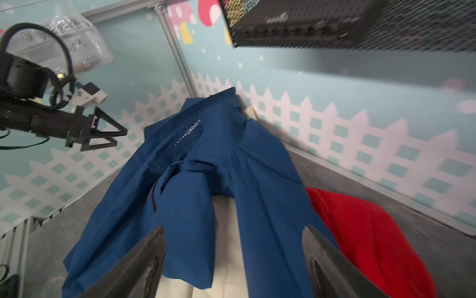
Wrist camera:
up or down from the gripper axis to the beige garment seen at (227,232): Down.
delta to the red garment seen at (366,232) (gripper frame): Right: 8.8 inches, then down: 6.5 inches, then forward: 5.2 inches.
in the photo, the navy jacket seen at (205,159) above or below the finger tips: Above.
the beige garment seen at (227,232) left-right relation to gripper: Left.
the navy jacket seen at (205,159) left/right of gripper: Left.
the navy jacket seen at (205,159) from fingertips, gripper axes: Left: 2.6 inches, then down: 4.1 inches, then forward: 10.0 inches.
